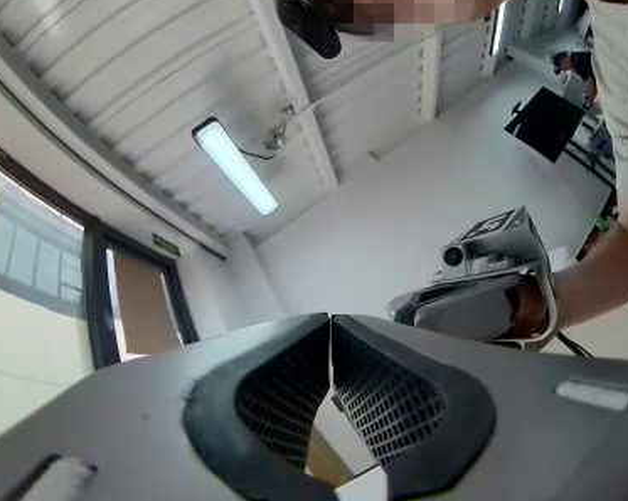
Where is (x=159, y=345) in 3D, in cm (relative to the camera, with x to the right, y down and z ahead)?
(-112.3, 75.5, 176.4)

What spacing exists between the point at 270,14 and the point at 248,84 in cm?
61.0

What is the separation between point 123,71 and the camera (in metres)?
1.20

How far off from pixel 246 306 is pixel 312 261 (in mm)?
846

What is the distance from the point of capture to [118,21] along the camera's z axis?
0.93 m

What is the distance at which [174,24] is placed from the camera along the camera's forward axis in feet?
3.68

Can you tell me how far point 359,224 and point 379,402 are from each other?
2840 mm

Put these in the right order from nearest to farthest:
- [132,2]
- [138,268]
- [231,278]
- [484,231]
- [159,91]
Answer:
[484,231]
[132,2]
[159,91]
[138,268]
[231,278]

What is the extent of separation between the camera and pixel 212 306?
2252mm

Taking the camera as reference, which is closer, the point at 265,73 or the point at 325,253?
the point at 265,73

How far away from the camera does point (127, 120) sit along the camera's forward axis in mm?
1481

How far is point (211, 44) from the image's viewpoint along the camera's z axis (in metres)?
1.35

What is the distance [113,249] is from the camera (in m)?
1.81

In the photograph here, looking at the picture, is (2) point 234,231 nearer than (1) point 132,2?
No

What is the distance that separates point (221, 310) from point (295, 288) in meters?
0.84

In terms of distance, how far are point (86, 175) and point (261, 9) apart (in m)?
1.77

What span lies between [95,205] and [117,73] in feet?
3.43

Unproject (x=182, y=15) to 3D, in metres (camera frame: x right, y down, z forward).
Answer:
(-0.912, -1.493, 1.100)

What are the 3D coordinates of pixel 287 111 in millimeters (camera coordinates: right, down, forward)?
(-260, -1280, 2109)

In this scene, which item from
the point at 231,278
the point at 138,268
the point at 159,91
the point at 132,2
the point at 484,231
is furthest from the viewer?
the point at 231,278

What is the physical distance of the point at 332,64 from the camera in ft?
6.13

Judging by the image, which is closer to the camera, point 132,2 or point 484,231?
point 484,231

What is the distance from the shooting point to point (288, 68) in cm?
164.8
